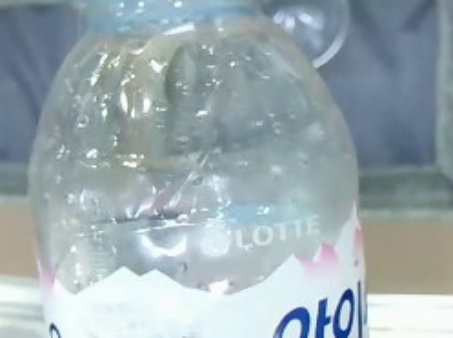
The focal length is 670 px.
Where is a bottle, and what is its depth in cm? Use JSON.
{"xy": [193, 168], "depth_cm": 10.0}
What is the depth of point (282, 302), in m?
0.100
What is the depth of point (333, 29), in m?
0.589
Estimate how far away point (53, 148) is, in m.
0.111
